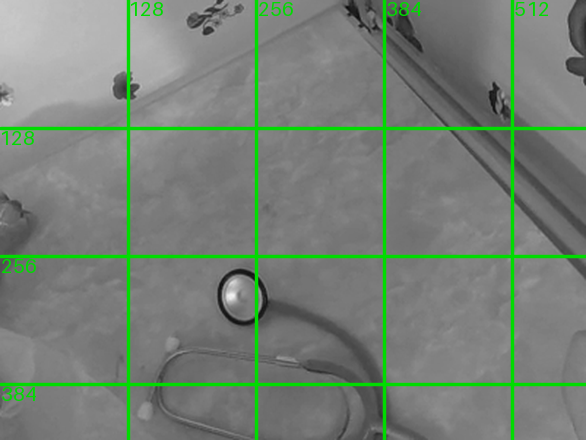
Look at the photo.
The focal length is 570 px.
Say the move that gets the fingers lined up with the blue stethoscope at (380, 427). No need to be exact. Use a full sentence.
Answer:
Aiming the tool tip at the blue stethoscope at (380, 427) without moving forward requires 7 cm right and 26 cm down.
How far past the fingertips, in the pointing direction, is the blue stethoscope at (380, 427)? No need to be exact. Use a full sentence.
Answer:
The remaining forward travel before the fingers are even with the blue stethoscope at (380, 427) is 19 cm.
